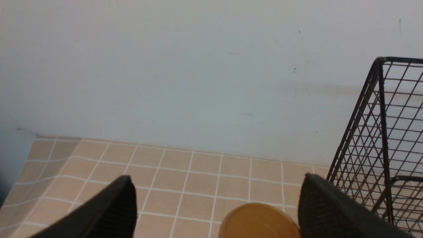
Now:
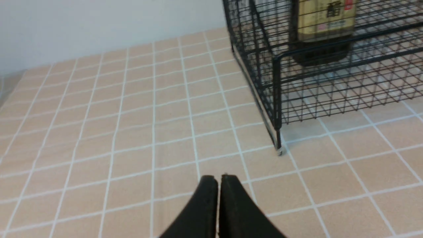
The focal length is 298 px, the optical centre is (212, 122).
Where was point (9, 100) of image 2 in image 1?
[51, 188]
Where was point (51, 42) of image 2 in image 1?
[115, 125]
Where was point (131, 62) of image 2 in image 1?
[190, 181]
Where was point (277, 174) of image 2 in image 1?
out of view
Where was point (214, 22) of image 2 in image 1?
[295, 156]
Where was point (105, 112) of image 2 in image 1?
out of view
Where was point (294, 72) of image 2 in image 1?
out of view
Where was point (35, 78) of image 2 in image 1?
[86, 162]
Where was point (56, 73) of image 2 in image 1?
[109, 163]
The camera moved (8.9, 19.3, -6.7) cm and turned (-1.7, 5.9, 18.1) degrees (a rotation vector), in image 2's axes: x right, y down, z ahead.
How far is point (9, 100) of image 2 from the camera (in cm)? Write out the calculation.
Same point in image 1: (51, 188)
Lens distortion: small
With the camera's turn undone = (51, 188) rotated by (1.7, -5.9, -18.1) degrees = (40, 236)
Parallax in y = 236 - 100 = 136 px
Pixels from centre = 236 - 122 = 114 px
Depth = (focal length * move down - pixels from centre * move ahead) / parallax = (298 * 19.3 - 114 * (-6.7)) / 136 = (5751.4 - (-763.8)) / 136 = 6515.2 / 136 = 47.9 cm
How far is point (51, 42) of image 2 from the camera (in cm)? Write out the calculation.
Same point in image 1: (115, 125)
Lens distortion: small
With the camera's turn undone = (115, 125) rotated by (1.7, -5.9, -18.1) degrees = (85, 152)
Parallax in y = 152 - 42 = 110 px
Pixels from centre = 152 - 122 = 30 px
Depth = (focal length * move down - pixels from centre * move ahead) / parallax = (298 * 19.3 - 30 * (-6.7)) / 110 = (5751.4 - (-201)) / 110 = 5952.4 / 110 = 54.1 cm
